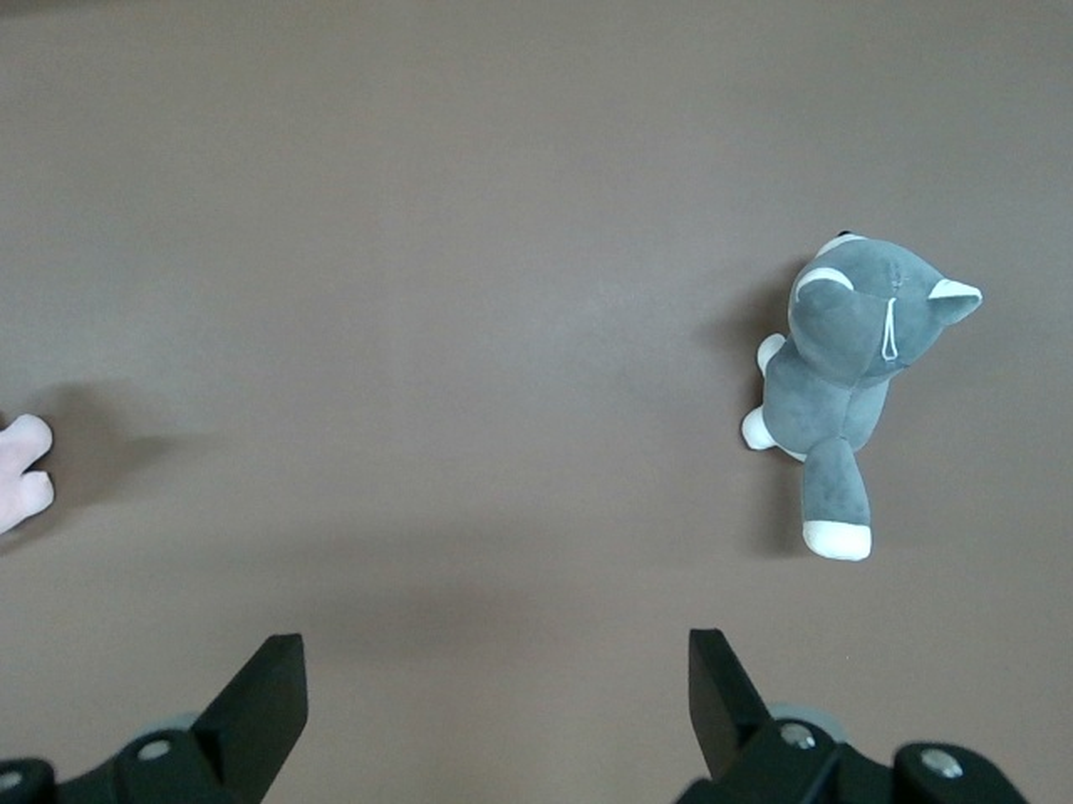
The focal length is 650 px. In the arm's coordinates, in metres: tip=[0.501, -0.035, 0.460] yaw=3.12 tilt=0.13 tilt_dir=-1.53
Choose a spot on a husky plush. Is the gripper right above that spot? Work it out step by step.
Husky plush: at (849, 379)
Going straight down, the gripper lands at: (529, 471)
Error right in the image: about 0.258 m
Error up in the image: about 0.080 m
Image right, in the arm's axes = (cos(yaw), sin(yaw)) = (cos(3.12), sin(3.12)) = (-1.000, 0.022)
Image up, in the arm's axes = (-sin(yaw), cos(yaw)) = (-0.022, -1.000)
Move = error right * image right + error up * image up = 0.258 * (-1.000, 0.022) + 0.080 * (-0.022, -1.000) = (-0.260, -0.074) m
Target = tip + move = (0.501, -0.035) + (-0.260, -0.074) = (0.241, -0.109) m
Distance to move = sqrt((-0.260)^2 + (-0.074)^2) = 0.270 m
Lined up (within 0.02 m)? 0.270 >= 0.02, so no
